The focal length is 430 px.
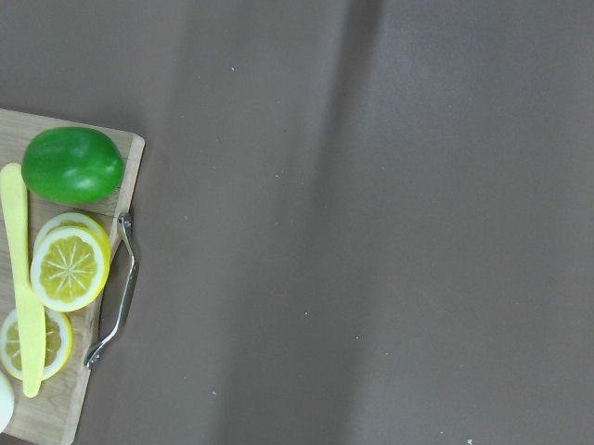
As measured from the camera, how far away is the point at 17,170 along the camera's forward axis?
0.327 meters

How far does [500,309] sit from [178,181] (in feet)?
0.804

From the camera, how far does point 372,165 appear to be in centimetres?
30.5

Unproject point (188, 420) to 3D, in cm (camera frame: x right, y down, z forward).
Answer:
(-7.9, 14.3, 30.8)

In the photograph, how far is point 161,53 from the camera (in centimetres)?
33.8

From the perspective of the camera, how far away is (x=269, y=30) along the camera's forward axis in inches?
12.84

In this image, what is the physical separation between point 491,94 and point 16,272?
0.363m

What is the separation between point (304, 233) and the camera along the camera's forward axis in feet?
1.009

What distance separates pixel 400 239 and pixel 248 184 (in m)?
0.117

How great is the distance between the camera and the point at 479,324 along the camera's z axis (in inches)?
11.20

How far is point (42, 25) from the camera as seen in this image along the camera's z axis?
1.174 ft

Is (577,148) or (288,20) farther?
(288,20)

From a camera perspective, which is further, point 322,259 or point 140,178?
point 140,178

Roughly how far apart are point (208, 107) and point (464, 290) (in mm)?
228

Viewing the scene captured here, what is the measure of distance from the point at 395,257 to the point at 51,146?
23.9 centimetres

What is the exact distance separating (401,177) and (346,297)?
3.63 inches

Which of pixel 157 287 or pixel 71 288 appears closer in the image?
pixel 71 288

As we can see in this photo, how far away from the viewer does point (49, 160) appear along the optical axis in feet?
0.900

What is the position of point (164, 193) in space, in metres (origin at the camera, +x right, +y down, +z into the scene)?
(-0.102, -0.021, 0.327)

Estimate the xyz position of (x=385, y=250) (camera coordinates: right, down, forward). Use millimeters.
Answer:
(61, 21, 298)

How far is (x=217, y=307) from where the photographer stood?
0.312m
